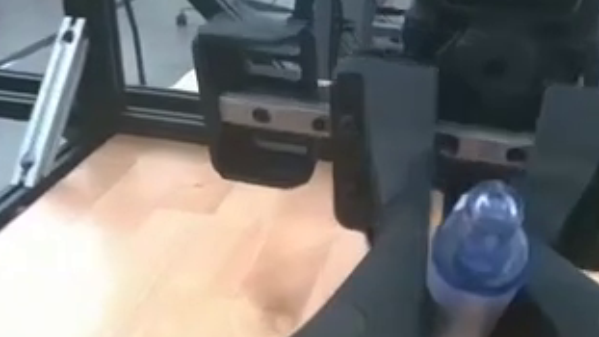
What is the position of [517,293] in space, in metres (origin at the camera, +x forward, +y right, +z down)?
(0.077, 0.028, 0.016)

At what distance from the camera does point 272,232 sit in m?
0.480

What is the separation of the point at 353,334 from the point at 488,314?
25 millimetres

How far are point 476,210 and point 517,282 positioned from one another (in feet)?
0.034

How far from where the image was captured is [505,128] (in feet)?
0.595

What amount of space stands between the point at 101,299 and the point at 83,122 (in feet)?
0.746

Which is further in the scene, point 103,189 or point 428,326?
point 103,189

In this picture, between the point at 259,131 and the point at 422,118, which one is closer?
the point at 422,118

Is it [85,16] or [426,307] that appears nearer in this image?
[426,307]

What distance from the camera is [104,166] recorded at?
1.878 feet

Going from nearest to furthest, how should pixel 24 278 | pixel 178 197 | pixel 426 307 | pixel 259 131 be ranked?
1. pixel 426 307
2. pixel 259 131
3. pixel 24 278
4. pixel 178 197

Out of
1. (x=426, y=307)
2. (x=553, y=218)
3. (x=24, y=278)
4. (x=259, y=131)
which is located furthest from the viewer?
(x=24, y=278)

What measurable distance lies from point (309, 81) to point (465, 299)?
122 mm

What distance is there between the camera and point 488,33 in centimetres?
18.0

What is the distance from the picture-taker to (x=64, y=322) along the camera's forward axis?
40.0cm

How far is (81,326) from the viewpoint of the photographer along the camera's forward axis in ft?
1.305

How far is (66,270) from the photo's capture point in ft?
1.460

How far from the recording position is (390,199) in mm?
151

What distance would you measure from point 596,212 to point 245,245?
0.334m

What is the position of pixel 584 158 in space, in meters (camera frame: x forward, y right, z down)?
(0.148, 0.071, -0.002)

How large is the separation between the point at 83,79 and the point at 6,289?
0.731 ft

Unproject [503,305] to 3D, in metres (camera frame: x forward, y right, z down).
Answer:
(0.078, 0.026, 0.018)

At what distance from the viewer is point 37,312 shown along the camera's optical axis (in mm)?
409
